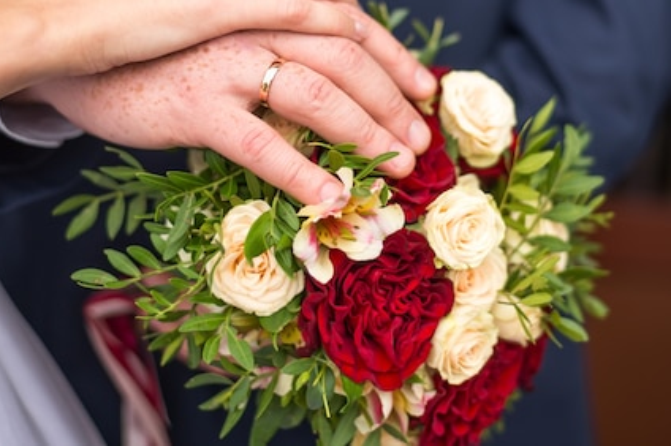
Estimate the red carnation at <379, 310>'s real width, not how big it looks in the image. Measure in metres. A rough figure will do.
About 0.06 meters.
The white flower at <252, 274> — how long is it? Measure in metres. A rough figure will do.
About 0.05 meters.
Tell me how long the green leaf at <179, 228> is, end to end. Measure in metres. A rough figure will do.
About 0.03 meters.
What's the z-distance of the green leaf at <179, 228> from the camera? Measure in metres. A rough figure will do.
About 0.77 meters.
